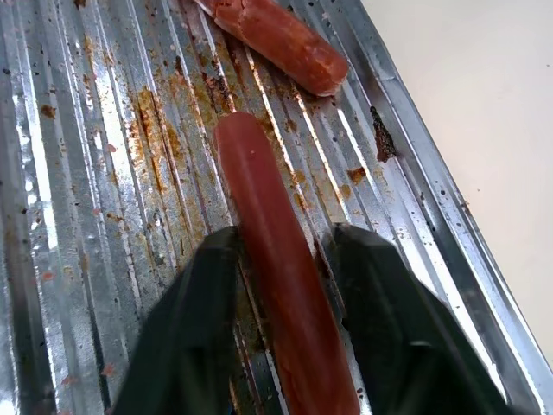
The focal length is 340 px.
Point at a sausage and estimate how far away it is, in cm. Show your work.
Location: (309, 354)
Opposite edges: (257, 274), (312, 259)
Apparent span = sqrt((312 - 257)^2 + (274 - 259)^2) = 57 px
Physical span ≈ 1.5 cm
Distance from the camera = focal length * physical span / apparent span = 340 * 1.5 / 57 = 8.9 cm
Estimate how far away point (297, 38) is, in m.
0.116
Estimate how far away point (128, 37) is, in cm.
12.6
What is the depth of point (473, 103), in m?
0.123
